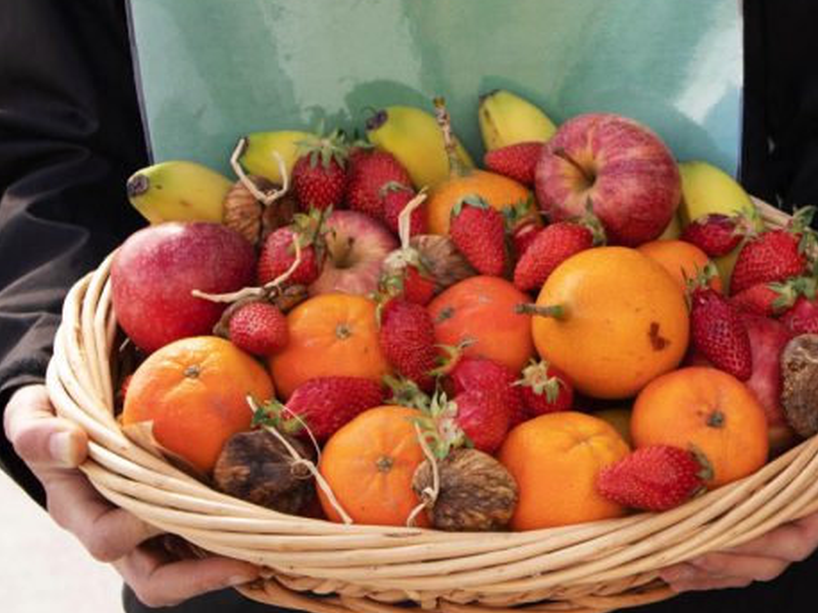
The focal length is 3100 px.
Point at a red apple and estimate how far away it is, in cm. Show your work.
Position in the image: (609, 177)
Opposite edges: (545, 149), (677, 208)
Size in the image = √((677 - 545)² + (208 - 149)²) = 145 px
Physical size ≈ 7.3 cm
Depth = focal length × physical size / size in the image = 3100 × 7.3 / 145 = 156.1 cm
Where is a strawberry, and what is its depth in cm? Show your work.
Position in the image: (654, 478)
Opposite edges: (597, 485), (709, 470)
Size in the image = √((709 - 597)² + (485 - 470)²) = 113 px
Physical size ≈ 5.3 cm
Depth = focal length × physical size / size in the image = 3100 × 5.3 / 113 = 145.4 cm
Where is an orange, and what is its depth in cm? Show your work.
Position in the image: (611, 320)
Opposite edges: (540, 306), (690, 336)
Size in the image = √((690 - 540)² + (336 - 306)²) = 153 px
Physical size ≈ 7.4 cm
Depth = focal length × physical size / size in the image = 3100 × 7.4 / 153 = 149.9 cm
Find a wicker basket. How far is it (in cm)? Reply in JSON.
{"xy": [463, 556], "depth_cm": 139.7}
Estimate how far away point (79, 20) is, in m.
1.617
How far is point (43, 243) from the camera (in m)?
1.587
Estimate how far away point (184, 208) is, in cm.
156.8
